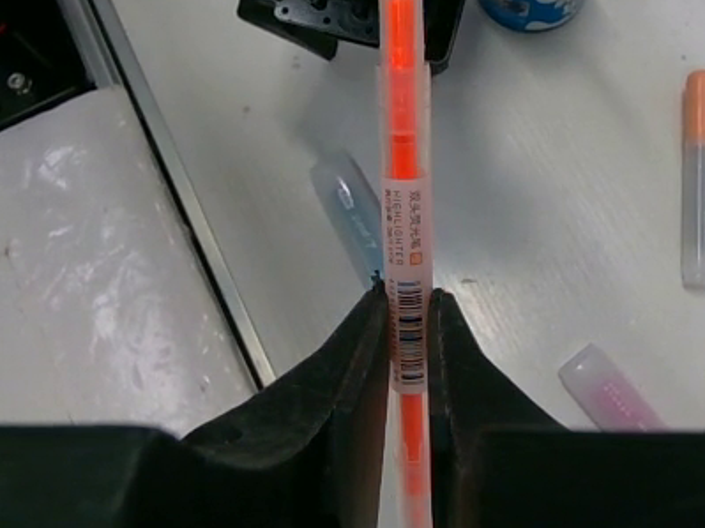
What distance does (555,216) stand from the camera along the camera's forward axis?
357 millimetres

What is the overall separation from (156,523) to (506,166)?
1.156 feet

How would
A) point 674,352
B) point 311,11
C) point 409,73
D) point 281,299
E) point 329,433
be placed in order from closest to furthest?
point 329,433 < point 409,73 < point 311,11 < point 674,352 < point 281,299

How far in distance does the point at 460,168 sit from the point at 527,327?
0.305 feet

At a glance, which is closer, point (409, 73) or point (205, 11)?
point (409, 73)

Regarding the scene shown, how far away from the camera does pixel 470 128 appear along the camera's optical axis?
37.7 centimetres

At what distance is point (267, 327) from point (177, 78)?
0.161 m

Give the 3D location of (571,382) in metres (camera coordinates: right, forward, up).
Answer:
(0.106, 0.330, -0.057)

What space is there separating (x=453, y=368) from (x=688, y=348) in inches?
10.87

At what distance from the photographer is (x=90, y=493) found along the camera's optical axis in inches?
1.36

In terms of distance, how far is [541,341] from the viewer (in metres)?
0.341

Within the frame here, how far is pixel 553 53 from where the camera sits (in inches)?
15.00

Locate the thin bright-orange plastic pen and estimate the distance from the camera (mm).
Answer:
(401, 119), 130 mm

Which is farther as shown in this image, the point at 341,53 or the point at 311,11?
the point at 341,53

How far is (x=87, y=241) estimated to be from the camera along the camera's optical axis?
388 millimetres

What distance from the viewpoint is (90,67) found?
41.9 cm

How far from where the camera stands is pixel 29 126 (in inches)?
16.11

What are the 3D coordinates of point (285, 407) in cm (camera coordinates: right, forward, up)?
(-0.8, 8.8, -1.7)
